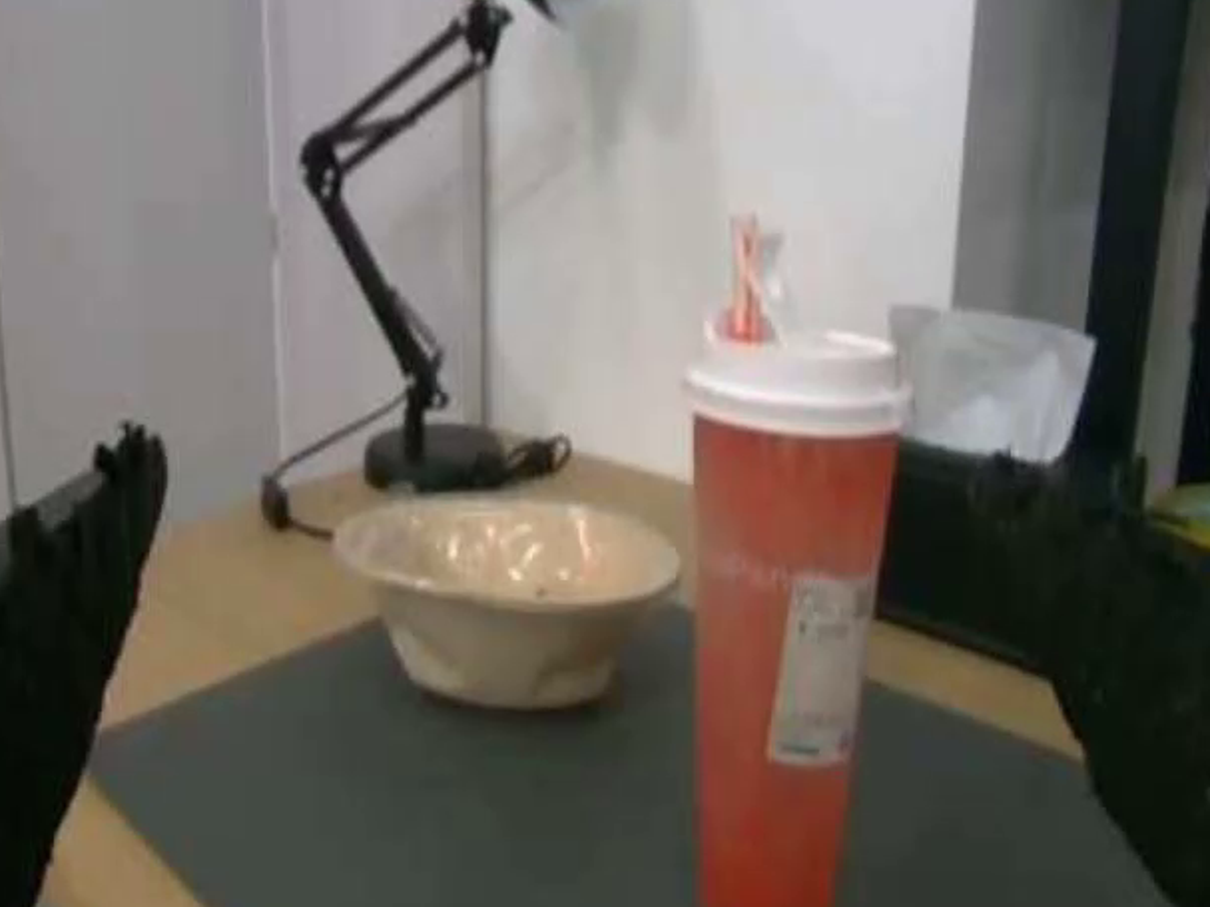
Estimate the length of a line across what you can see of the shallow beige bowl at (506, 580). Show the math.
Actual size: about 13.3 cm
Edges: (503, 706), (508, 499)
Size in the image = sqrt((508 - 503)^2 + (706 - 499)^2) = 207 px
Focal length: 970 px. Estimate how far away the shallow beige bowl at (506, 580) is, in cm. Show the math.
Distance = focal length * actual size / size in the image = 970 * 13.3 / 207 = 62.3 cm
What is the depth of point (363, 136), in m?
1.01
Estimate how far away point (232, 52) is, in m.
1.31
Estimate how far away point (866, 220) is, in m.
0.83
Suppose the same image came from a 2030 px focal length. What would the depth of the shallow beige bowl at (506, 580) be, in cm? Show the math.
Distance = focal length * actual size / size in the image = 2030 * 13.3 / 207 = 130.4 cm
